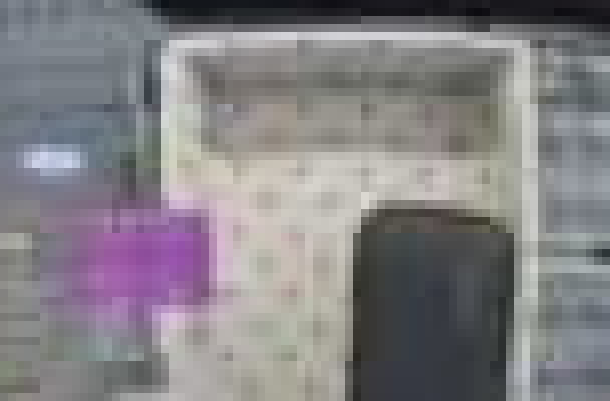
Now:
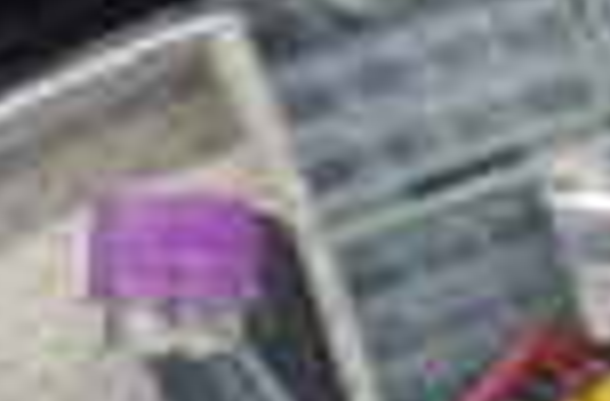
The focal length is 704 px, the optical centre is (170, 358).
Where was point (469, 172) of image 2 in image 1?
out of view
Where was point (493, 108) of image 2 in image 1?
out of view
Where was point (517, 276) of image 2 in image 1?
out of view
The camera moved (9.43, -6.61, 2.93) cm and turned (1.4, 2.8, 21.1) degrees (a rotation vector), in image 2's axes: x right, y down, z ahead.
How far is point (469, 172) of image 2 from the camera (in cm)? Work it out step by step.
Match in image 1: out of view, so can't triangulate
Estimated depth ≈ 46.5 cm
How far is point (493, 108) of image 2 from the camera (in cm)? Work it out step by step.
Match in image 1: out of view, so can't triangulate
Estimated depth ≈ 44.9 cm
